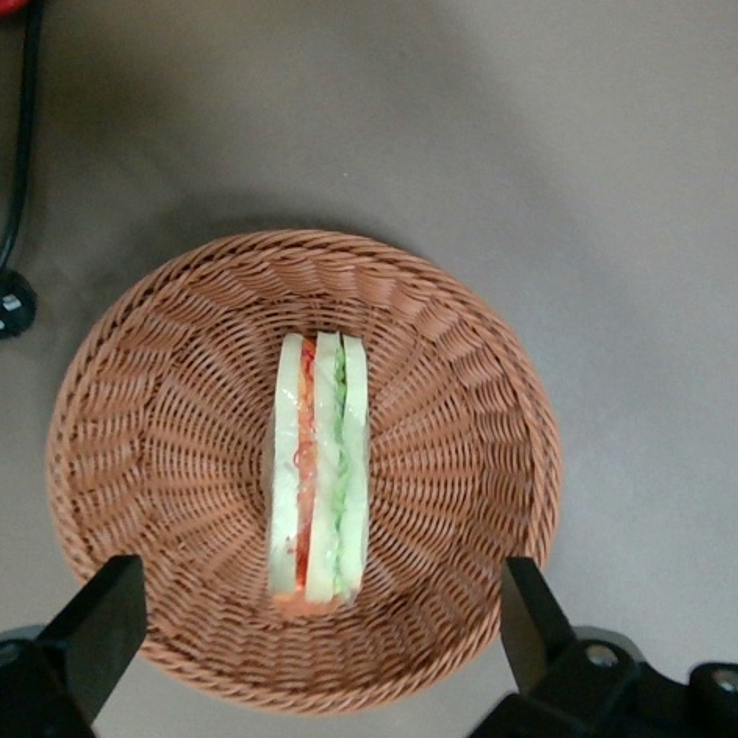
Would the reddish-brown wicker basket at pixel [168, 411] be too wide to fit between fingers spread 150 millimeters apart? Return a boolean.

True

In the frame, is the sandwich at pixel [319, 471] to the right or to the left of the reddish-brown wicker basket at pixel [168, 411]?

Right.

